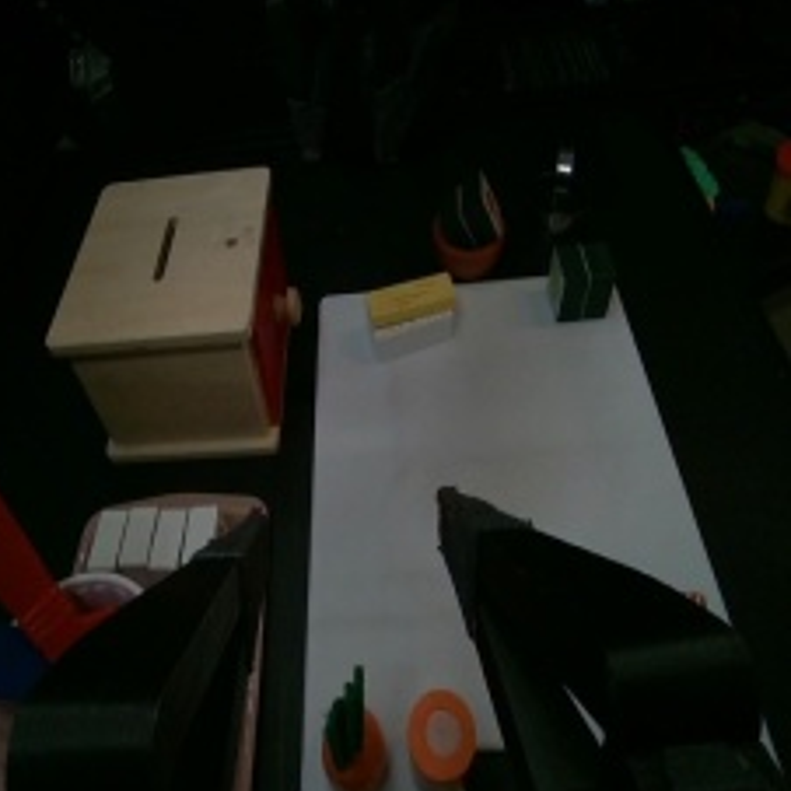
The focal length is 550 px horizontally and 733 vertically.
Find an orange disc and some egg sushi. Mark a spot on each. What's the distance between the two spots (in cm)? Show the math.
Orange disc: pixel (439, 733), depth ≈ 27.0 cm
Egg sushi: pixel (411, 309), depth ≈ 40.3 cm
Difference across the image ≈ 18.0 cm
Depth difference = 40.3 − 27.0 = 13.3 cm
Straight-line distance = √(difference across the image² + depth difference²) = √(18.0² + 13.3²) = 22.4 cm
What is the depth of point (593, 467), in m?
0.364
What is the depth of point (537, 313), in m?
0.428
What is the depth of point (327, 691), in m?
0.318
